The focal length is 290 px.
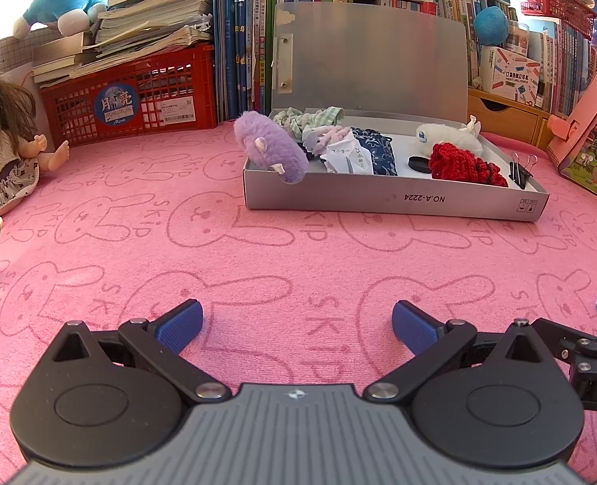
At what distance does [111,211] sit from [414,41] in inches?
18.87

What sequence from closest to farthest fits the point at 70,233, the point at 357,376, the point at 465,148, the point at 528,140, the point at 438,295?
the point at 357,376 → the point at 438,295 → the point at 70,233 → the point at 465,148 → the point at 528,140

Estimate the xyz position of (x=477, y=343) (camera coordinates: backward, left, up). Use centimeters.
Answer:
(-7.9, -5.9, -3.4)

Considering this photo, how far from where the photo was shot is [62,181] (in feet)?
1.007

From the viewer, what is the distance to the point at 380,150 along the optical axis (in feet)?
0.927

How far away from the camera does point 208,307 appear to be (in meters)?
0.162

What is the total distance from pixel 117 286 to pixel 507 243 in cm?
30.8

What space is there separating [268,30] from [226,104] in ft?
0.468

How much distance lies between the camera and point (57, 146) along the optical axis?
1.428ft

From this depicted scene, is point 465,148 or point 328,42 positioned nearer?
point 465,148

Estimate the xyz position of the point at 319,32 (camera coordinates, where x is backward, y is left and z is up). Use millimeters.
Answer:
(-364, -32, 322)

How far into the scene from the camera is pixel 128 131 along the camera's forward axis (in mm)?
434

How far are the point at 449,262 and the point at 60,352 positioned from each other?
223 millimetres

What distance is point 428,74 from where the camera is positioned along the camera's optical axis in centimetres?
37.6

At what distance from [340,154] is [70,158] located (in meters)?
0.462

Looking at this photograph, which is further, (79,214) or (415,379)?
(79,214)

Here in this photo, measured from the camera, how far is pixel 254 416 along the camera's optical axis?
2.08 inches

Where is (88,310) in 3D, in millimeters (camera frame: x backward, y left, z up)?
(-151, 136, -45)

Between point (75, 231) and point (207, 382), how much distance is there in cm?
24.4

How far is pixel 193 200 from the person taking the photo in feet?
0.828

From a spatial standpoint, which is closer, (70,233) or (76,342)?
(76,342)

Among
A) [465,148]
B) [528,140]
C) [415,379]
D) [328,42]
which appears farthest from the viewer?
[528,140]

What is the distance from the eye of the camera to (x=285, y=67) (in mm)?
385
